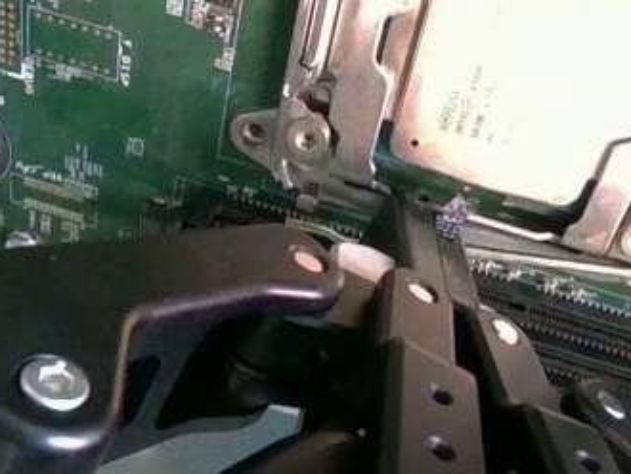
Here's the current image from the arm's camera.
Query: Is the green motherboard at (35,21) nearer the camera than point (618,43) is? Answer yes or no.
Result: No
